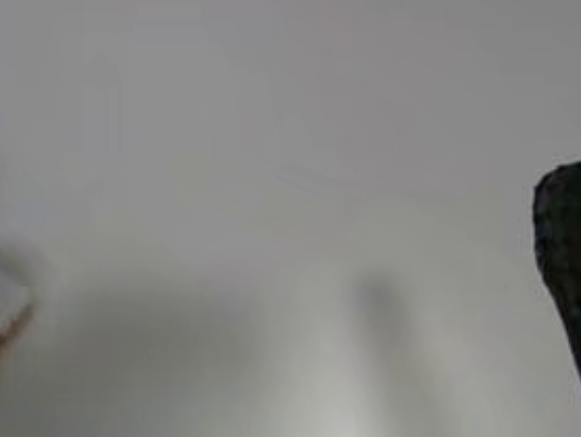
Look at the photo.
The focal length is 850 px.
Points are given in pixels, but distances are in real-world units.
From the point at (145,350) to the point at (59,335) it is 1.6 centimeters.
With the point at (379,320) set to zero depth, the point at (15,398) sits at -4.4 centimeters.
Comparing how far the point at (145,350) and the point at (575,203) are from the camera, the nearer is the point at (575,203).
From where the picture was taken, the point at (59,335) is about 15.4 centimeters away.
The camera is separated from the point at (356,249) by 19.7 centimeters.
